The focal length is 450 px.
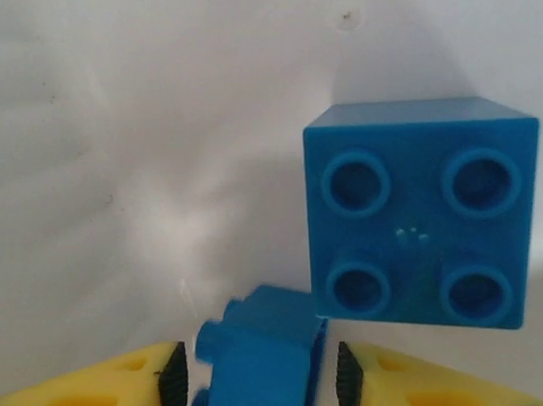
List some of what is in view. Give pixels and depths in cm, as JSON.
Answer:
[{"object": "small blue brick", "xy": [255, 396], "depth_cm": 9.2}, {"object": "square blue brick", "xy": [419, 214], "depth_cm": 6.4}]

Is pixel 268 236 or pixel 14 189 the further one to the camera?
pixel 268 236

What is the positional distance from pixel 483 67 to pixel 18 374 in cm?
11.1

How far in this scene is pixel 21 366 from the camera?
0.283ft

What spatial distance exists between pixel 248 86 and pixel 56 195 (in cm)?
5.2

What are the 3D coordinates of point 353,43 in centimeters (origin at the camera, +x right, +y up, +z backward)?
(1.8, 3.4, -9.6)

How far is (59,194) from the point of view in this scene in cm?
10.5

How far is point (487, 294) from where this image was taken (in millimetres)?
65

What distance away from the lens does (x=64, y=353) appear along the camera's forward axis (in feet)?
0.313

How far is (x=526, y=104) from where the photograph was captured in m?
0.092

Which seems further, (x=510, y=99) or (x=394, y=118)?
(x=510, y=99)

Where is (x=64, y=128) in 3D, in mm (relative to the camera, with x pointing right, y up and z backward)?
(-52, 19, -110)

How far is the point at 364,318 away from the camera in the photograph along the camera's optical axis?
0.069m

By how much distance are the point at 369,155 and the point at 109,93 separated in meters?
0.078

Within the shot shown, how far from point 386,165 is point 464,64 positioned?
0.044 m

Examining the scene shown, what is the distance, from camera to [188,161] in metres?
0.114

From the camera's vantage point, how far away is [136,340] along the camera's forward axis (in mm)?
114

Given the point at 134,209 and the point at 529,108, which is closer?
the point at 529,108
